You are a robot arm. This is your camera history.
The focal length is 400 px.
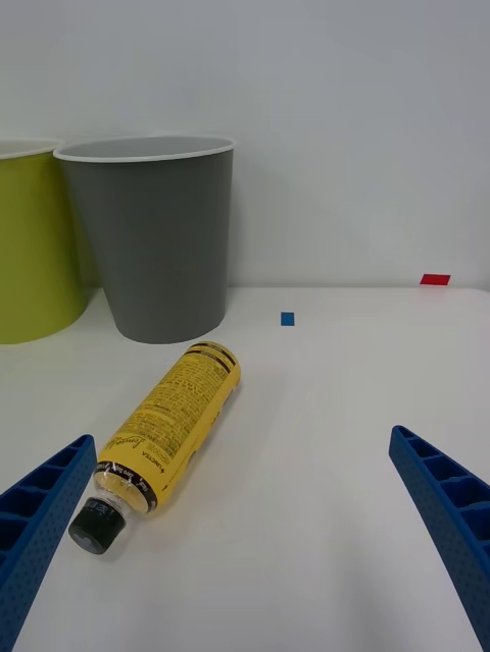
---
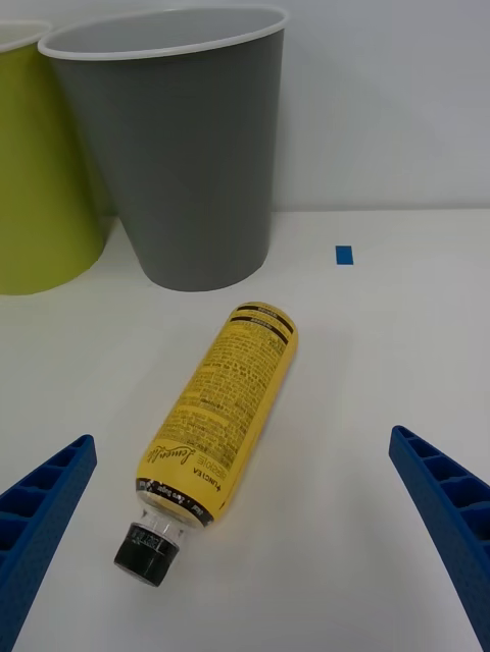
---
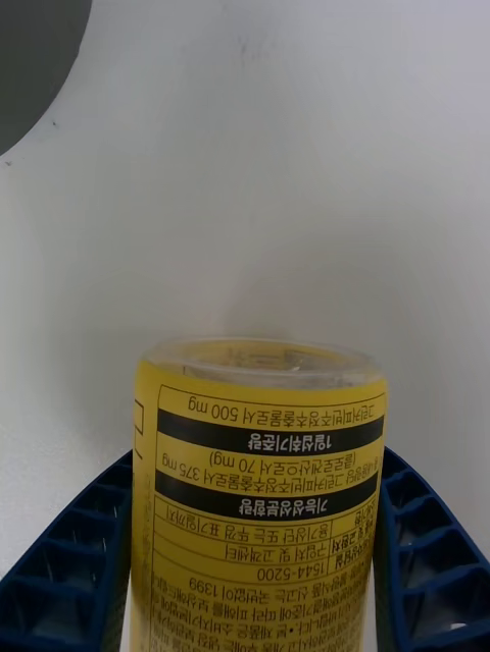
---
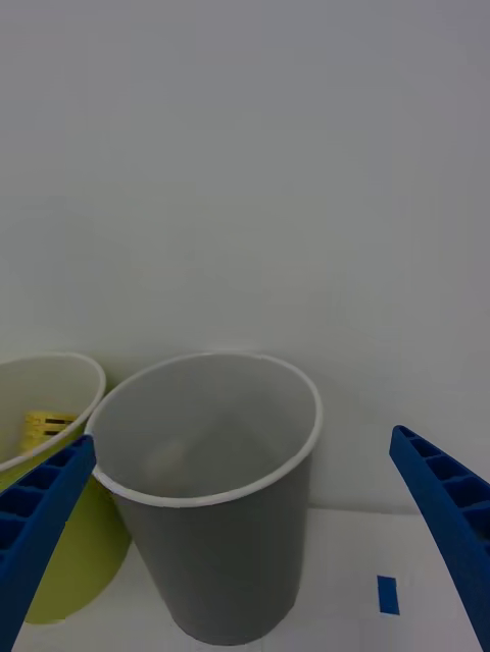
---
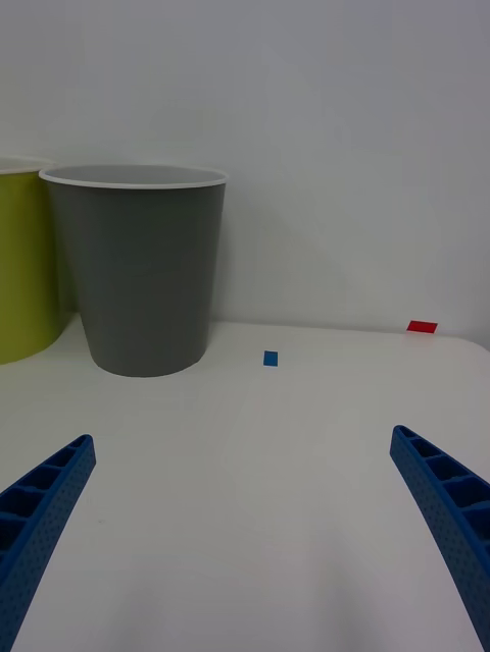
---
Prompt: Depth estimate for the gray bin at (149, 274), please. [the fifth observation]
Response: about 42.4 cm

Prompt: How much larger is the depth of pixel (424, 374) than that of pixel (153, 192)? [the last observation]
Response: about 16.0 cm

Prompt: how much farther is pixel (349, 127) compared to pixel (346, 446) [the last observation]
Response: about 10.9 cm

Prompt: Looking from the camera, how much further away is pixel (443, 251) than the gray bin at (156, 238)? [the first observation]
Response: about 18.4 cm

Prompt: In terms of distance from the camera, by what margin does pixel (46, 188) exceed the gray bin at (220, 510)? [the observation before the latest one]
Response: about 13.0 cm

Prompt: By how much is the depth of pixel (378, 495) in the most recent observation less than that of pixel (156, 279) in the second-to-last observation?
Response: 7.3 cm

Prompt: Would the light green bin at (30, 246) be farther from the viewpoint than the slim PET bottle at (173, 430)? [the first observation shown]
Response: yes

